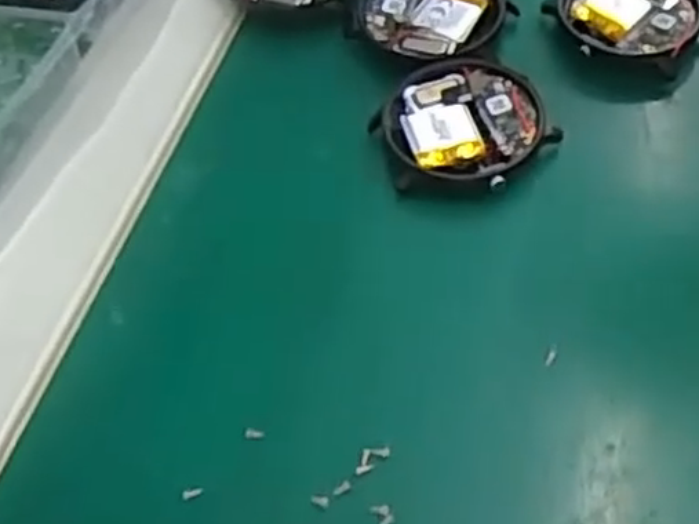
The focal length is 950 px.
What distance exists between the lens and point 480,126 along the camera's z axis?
0.864 feet

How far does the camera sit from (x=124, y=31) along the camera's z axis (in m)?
0.310

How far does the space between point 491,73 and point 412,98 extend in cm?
2.4

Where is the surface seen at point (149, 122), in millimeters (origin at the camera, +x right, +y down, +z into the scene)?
(-57, -41, 282)

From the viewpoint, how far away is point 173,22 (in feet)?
1.015

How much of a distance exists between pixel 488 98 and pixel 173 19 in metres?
0.109

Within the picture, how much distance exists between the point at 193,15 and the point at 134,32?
0.063 ft

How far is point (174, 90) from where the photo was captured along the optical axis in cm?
28.8

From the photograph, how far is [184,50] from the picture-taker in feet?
0.988

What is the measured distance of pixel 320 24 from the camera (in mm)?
295

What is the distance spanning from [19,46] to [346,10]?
0.100 m

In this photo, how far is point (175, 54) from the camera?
30.1 centimetres

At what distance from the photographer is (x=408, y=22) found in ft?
0.942

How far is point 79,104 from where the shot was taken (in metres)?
0.295

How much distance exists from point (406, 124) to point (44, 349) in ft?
0.357

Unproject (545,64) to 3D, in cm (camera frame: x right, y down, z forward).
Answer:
(6.2, -6.3, 29.5)

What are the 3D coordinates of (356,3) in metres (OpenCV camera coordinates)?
(0.002, -0.081, 0.297)
